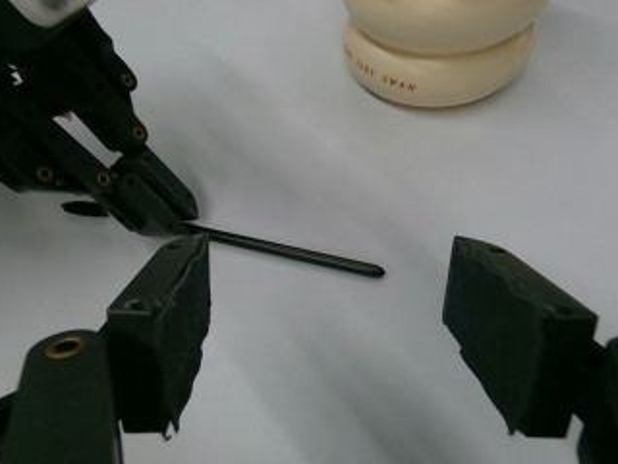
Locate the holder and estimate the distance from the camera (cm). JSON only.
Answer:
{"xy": [439, 58], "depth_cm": 20.5}

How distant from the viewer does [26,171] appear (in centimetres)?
14.5

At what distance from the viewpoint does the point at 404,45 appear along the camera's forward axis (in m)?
0.202

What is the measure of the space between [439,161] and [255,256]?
0.336 ft

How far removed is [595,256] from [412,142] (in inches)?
3.79

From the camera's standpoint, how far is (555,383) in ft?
0.235

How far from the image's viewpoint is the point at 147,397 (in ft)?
0.223

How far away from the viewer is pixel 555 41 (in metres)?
0.256

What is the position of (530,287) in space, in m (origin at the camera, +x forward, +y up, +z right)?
(0.077, -0.010, 0.039)

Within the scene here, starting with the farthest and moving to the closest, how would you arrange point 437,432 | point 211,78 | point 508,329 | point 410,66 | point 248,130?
point 211,78, point 248,130, point 410,66, point 437,432, point 508,329

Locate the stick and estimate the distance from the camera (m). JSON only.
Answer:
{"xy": [294, 254], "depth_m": 0.189}

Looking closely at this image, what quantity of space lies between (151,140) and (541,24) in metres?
0.251

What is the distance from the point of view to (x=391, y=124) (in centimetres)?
23.0

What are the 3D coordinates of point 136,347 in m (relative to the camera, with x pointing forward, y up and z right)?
(0.066, -0.019, -0.028)

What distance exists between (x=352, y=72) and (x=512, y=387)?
204 mm

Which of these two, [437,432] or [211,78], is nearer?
[437,432]

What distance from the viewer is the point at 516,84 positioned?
23.8 cm

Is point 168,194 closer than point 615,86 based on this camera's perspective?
Yes

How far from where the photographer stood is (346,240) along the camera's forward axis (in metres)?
0.193
